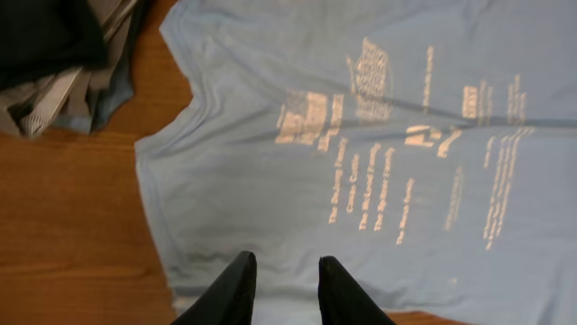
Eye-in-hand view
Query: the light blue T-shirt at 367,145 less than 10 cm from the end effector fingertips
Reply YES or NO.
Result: NO.
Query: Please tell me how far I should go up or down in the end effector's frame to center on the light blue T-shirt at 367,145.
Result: 7.2 cm down.
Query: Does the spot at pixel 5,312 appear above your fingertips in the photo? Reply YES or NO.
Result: NO.
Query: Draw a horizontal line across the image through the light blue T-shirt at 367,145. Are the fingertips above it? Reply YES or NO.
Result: NO.
